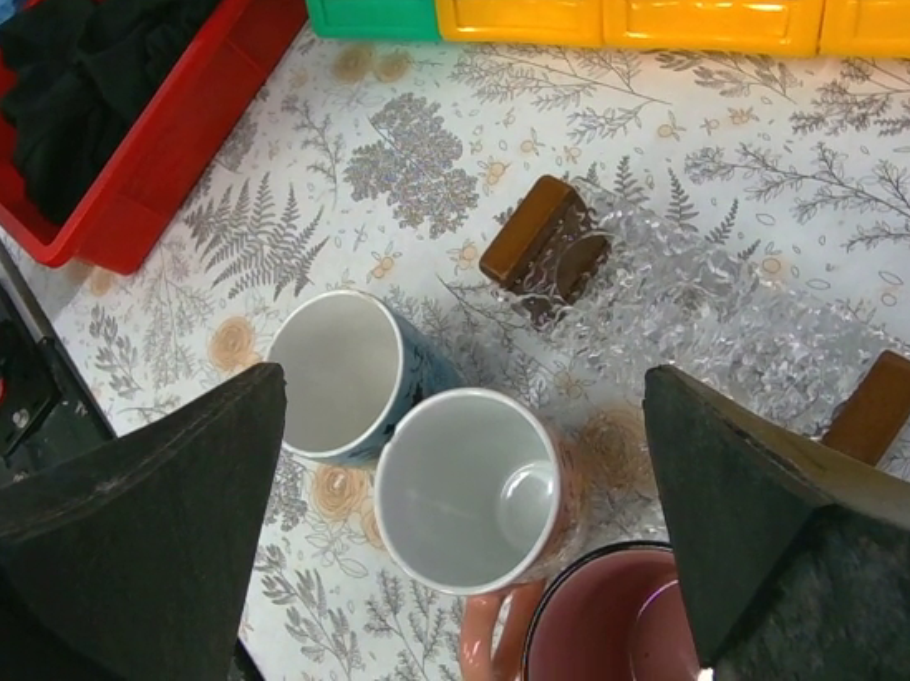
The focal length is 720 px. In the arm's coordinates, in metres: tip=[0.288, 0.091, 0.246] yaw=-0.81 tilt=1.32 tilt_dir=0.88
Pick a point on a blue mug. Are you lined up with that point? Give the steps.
Blue mug: pixel (360, 362)
Where the gripper would land if lowered straight down: (682, 509)
Offset right in the picture ≈ -0.147 m
Offset up in the picture ≈ 0.076 m
Picture right, in the arm's axes = (cos(yaw), sin(yaw)) = (cos(-0.81), sin(-0.81)) = (0.689, -0.724)
Picture up, in the arm's axes = (-sin(yaw), cos(yaw)) = (0.724, 0.689)
Move = offset right · picture right + offset up · picture up = -0.147 · (0.689, -0.724) + 0.076 · (0.724, 0.689) = (-0.046, 0.159) m
Target = tip + move = (0.288, 0.091) + (-0.046, 0.159) = (0.242, 0.250) m
Distance to move = √((-0.046)² + 0.159²) = 0.166 m
Lined up (within 0.02 m)? 0.166 ≥ 0.02, so no
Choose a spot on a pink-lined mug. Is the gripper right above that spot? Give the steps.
Pink-lined mug: pixel (478, 482)
Where the gripper would land if lowered straight down: (682, 509)
Offset right in the picture ≈ -0.095 m
Offset up in the picture ≈ 0.015 m
Picture right, in the arm's axes = (cos(yaw), sin(yaw)) = (cos(-0.81), sin(-0.81)) = (0.689, -0.724)
Picture up, in the arm's axes = (-sin(yaw), cos(yaw)) = (0.724, 0.689)
Move = offset right · picture right + offset up · picture up = -0.095 · (0.689, -0.724) + 0.015 · (0.724, 0.689) = (-0.055, 0.079) m
Target = tip + move = (0.288, 0.091) + (-0.055, 0.079) = (0.233, 0.170) m
Distance to move = √((-0.055)² + 0.079²) = 0.096 m
Lined up (within 0.02 m)? 0.096 ≥ 0.02, so no
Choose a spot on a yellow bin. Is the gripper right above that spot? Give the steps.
Yellow bin: pixel (503, 19)
Where the gripper would land if lowered straight down: (682, 509)
Offset right in the picture ≈ -0.070 m
Offset up in the picture ≈ 0.307 m
Picture right, in the arm's axes = (cos(yaw), sin(yaw)) = (cos(-0.81), sin(-0.81)) = (0.689, -0.724)
Picture up, in the arm's axes = (-sin(yaw), cos(yaw)) = (0.724, 0.689)
Move = offset right · picture right + offset up · picture up = -0.070 · (0.689, -0.724) + 0.307 · (0.724, 0.689) = (0.174, 0.262) m
Target = tip + move = (0.288, 0.091) + (0.174, 0.262) = (0.462, 0.353) m
Distance to move = √(0.174² + 0.262²) = 0.315 m
Lined up (within 0.02 m)? 0.315 ≥ 0.02, so no
